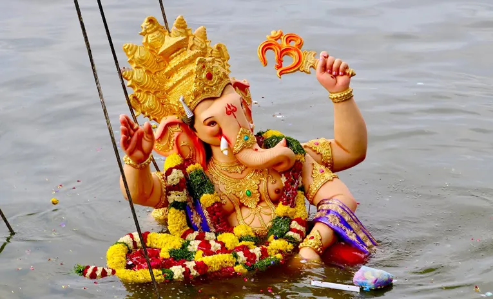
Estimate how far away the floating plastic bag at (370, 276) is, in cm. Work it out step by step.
Edge pixels: (354, 275), (392, 283)
Real size ≈ 18.6 cm
Size in the image = √((392 − 354)² + (283 − 275)²) = 39 px
Focal length ≈ 1690 px
Distance from the camera = focal length × real size / size in the image = 1690 × 18.6 / 39 = 806.0 cm
